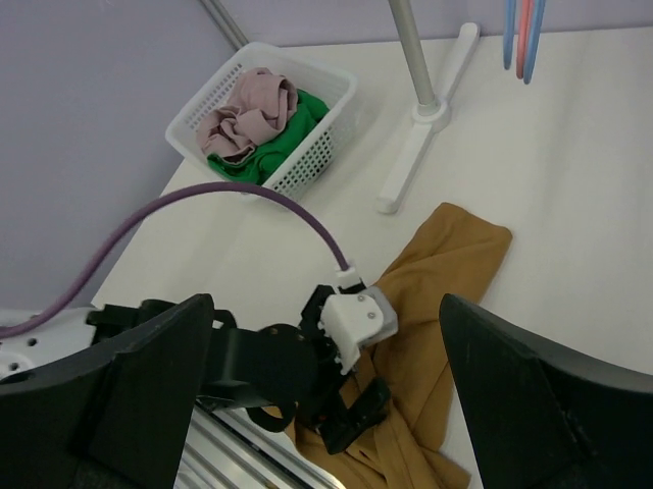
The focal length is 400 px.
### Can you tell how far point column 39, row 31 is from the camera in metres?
~0.668 metres

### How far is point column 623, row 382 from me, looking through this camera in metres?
~0.066 metres

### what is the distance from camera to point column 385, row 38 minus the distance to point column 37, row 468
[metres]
~0.709 metres

